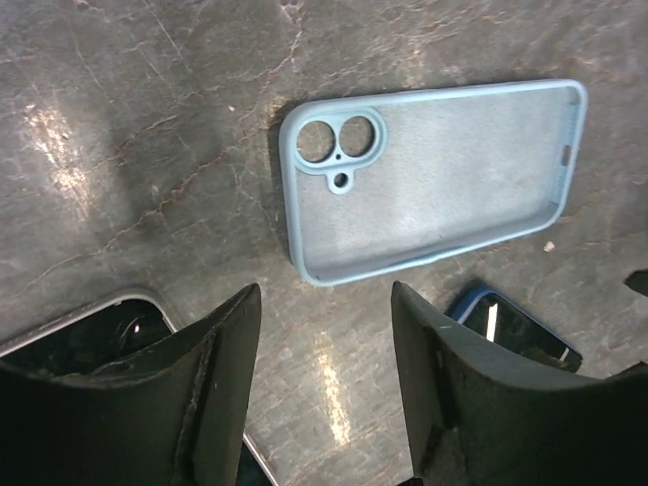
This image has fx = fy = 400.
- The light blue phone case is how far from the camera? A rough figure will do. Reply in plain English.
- From the lens, the light blue phone case is about 0.19 m away.
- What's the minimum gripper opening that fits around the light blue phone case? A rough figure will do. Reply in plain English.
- The light blue phone case has a width of 0.08 m.
